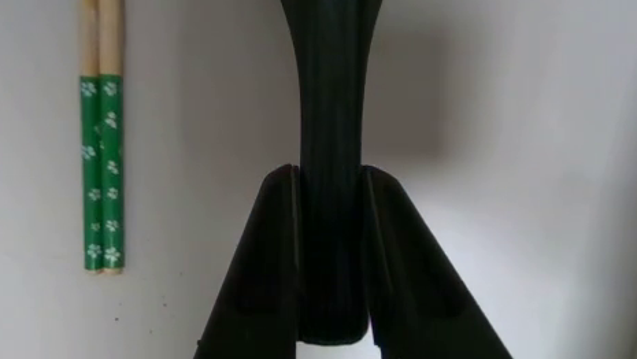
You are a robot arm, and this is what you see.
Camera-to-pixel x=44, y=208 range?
18.1 centimeters
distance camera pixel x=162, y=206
18.2 centimeters
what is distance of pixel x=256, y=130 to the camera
17.3 centimeters
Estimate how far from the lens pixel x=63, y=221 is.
18.3 centimeters
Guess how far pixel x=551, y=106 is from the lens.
17.6 centimeters
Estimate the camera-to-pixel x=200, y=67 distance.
16.5 centimeters
